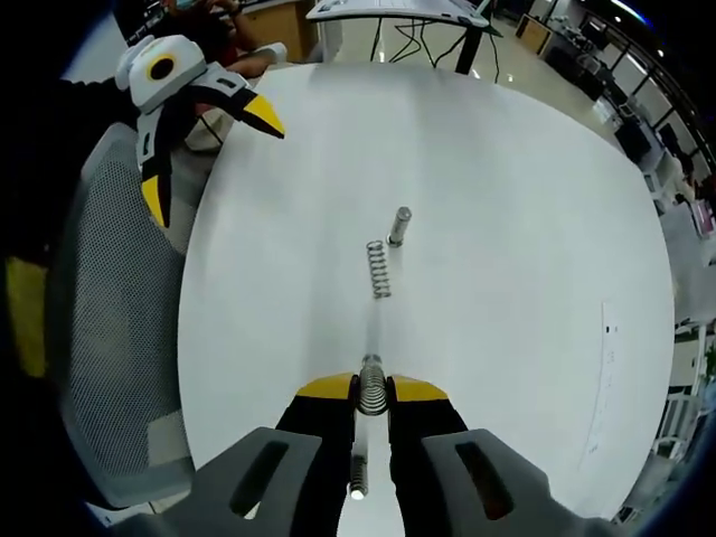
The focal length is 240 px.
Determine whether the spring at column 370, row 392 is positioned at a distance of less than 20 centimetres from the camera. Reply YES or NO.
YES
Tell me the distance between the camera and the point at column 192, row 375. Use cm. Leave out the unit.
19.3
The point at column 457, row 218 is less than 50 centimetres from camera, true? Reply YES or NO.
YES
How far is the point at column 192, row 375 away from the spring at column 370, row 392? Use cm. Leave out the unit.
22.0
